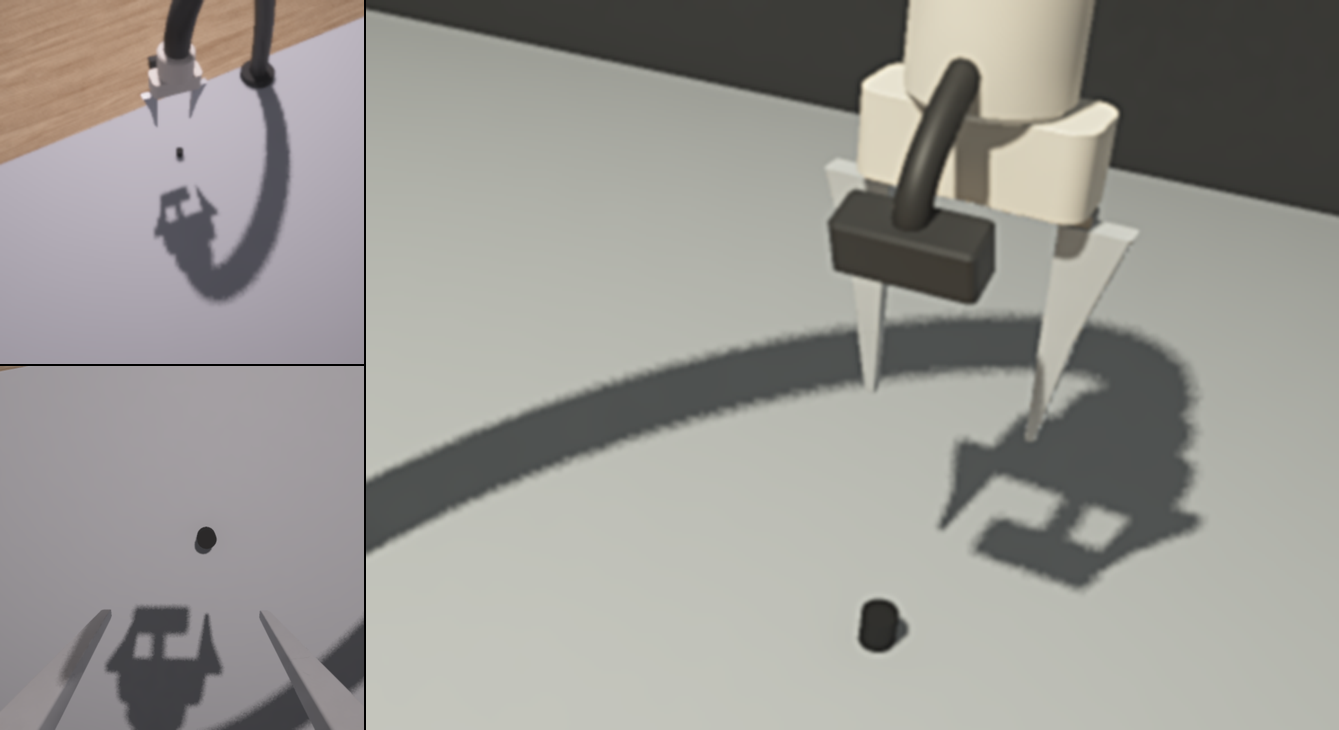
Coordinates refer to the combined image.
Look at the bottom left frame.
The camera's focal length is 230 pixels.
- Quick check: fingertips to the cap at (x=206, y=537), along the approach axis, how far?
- 117 millimetres.
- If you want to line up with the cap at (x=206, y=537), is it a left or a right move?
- Right.
